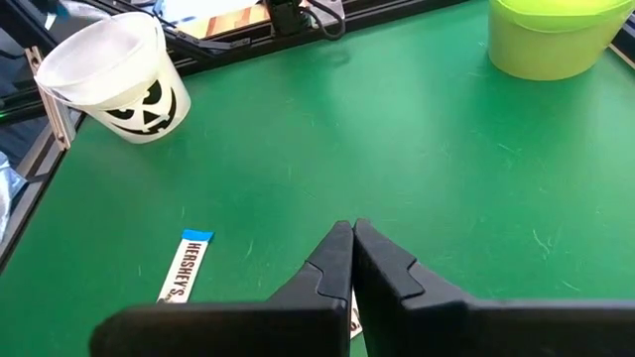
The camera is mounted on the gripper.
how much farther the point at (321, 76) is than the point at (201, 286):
142 mm
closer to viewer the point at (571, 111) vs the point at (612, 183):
the point at (612, 183)
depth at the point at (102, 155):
448 mm
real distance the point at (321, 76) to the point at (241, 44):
156 mm
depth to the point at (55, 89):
361 mm
